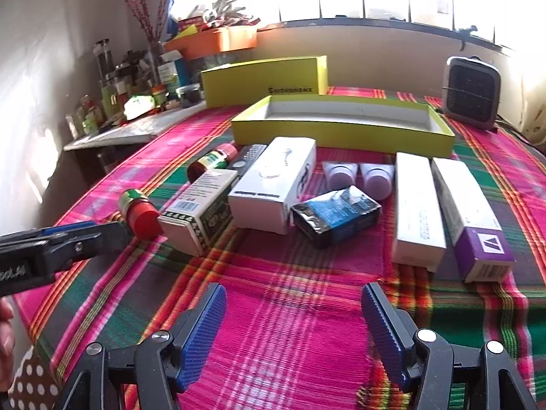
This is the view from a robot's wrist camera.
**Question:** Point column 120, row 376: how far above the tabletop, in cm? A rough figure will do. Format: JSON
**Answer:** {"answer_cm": 5}

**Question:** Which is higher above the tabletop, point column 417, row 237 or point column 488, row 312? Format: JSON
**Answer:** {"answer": "point column 417, row 237"}

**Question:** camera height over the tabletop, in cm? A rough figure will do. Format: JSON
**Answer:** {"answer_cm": 12}

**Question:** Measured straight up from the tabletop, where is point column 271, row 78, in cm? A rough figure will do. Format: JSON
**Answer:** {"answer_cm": 6}

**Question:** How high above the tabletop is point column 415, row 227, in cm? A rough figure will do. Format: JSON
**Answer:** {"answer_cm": 2}

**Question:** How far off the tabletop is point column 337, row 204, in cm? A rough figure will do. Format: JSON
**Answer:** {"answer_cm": 2}

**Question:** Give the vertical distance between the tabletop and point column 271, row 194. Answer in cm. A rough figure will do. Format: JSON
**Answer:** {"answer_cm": 3}

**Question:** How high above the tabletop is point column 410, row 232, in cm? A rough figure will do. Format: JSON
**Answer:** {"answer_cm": 2}

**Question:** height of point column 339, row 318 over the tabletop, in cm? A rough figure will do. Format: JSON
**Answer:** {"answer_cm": 0}

